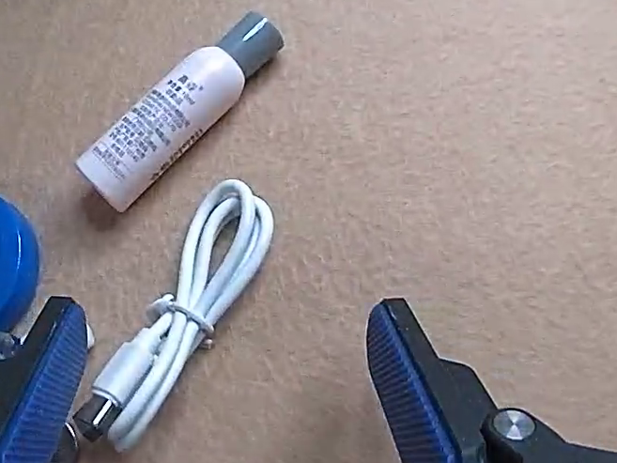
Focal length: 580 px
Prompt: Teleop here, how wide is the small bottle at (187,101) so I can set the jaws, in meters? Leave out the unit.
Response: 0.019

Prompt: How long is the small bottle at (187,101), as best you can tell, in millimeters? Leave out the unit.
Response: 71

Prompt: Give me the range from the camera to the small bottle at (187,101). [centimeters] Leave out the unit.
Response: 16.3

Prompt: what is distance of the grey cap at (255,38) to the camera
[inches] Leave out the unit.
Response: 6.7

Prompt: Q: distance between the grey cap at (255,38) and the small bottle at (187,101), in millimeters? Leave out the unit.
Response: 29

